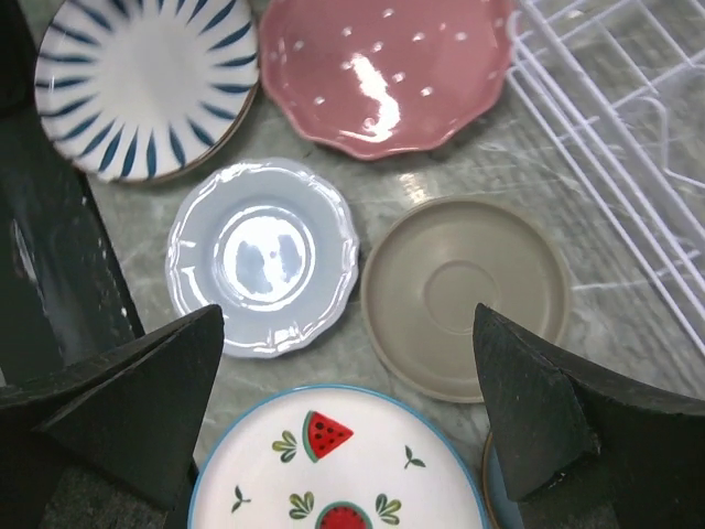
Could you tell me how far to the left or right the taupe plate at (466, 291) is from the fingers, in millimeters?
80 millimeters right
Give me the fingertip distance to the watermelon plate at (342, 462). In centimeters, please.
20.1 centimeters
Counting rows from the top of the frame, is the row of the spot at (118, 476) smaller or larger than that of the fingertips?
larger
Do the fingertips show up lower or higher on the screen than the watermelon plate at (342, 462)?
higher
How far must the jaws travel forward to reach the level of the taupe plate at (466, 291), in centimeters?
10.3 centimeters
